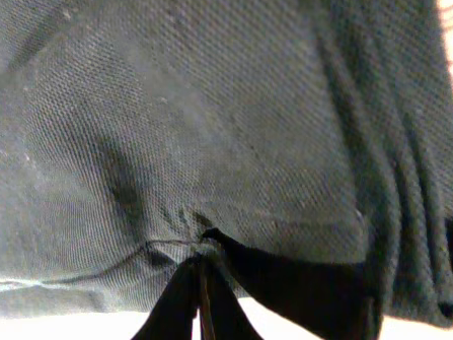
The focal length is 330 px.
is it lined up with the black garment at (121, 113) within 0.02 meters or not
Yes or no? no
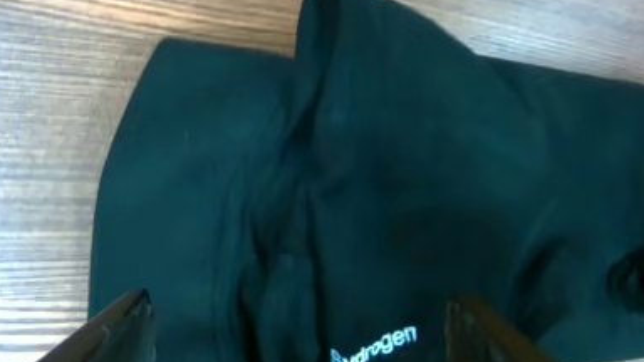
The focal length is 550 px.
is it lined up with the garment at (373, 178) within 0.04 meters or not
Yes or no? no
